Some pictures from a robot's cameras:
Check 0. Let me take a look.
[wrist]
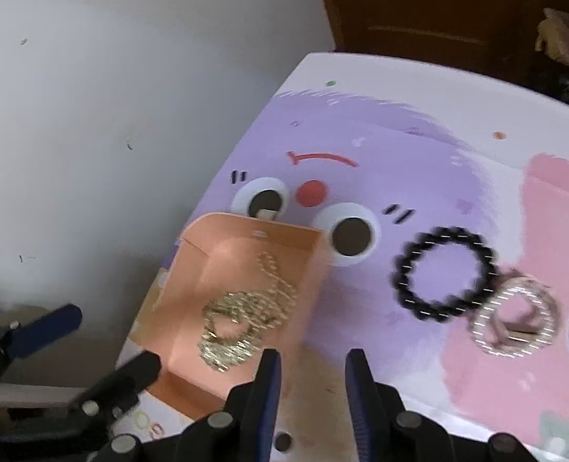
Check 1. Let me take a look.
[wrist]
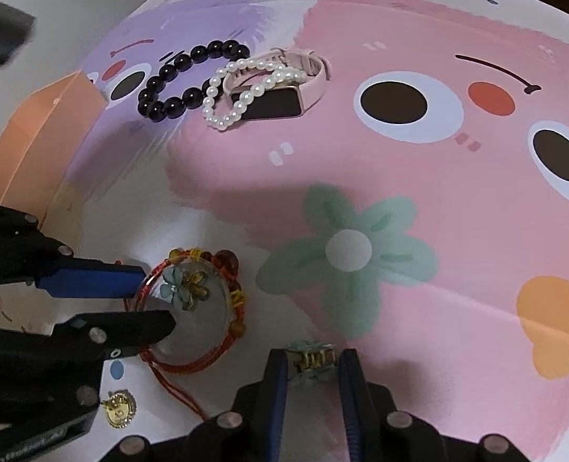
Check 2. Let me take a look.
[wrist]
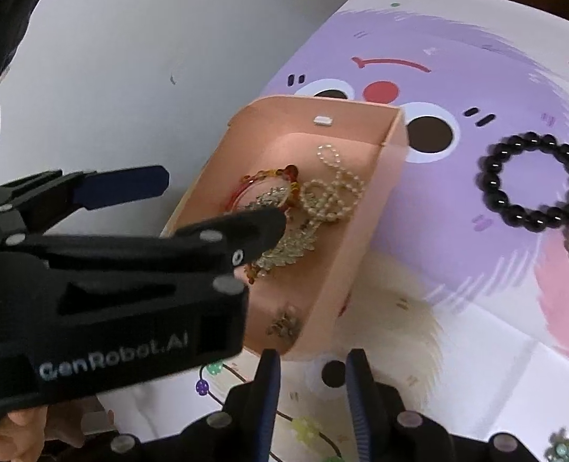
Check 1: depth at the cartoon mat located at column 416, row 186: 14.9 cm
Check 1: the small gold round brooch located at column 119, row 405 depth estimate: 13.2 cm
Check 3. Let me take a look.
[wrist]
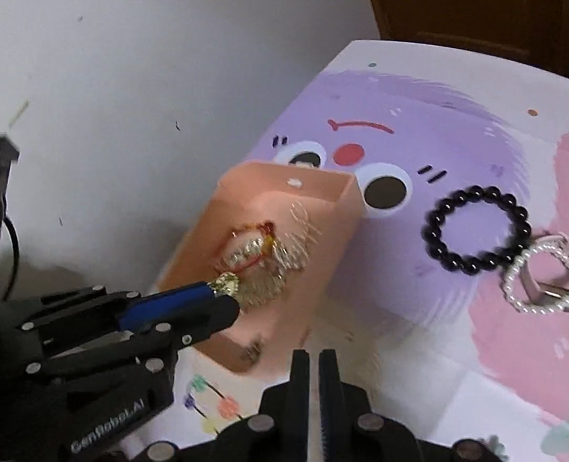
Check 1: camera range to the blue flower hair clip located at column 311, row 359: 11.8 cm
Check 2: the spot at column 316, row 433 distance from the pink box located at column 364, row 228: 13.2 cm
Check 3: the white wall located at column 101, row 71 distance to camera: 57.4 cm
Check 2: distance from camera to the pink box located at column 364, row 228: 19.1 cm
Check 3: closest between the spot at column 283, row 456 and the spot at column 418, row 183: the spot at column 283, row 456
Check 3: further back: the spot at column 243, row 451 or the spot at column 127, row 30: the spot at column 127, row 30
